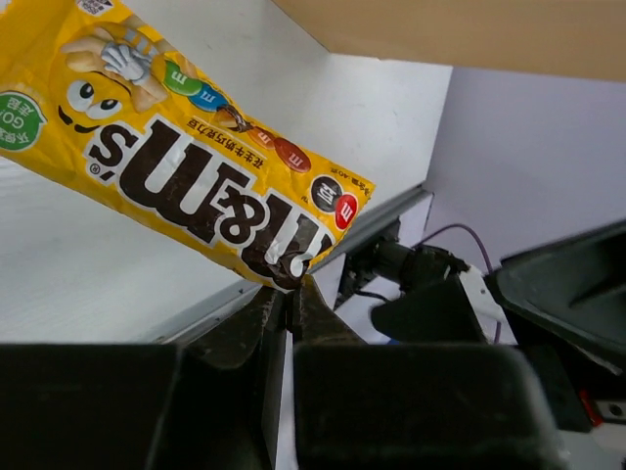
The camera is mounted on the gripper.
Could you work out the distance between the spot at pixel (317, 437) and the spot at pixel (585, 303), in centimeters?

15.6 centimeters

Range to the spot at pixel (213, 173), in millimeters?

117 millimeters

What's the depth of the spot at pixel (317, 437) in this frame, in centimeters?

3.0 centimeters

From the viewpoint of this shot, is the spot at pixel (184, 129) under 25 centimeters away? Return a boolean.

true

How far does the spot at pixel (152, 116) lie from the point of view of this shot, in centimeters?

11.4 centimeters

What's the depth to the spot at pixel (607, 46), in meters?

0.220 meters

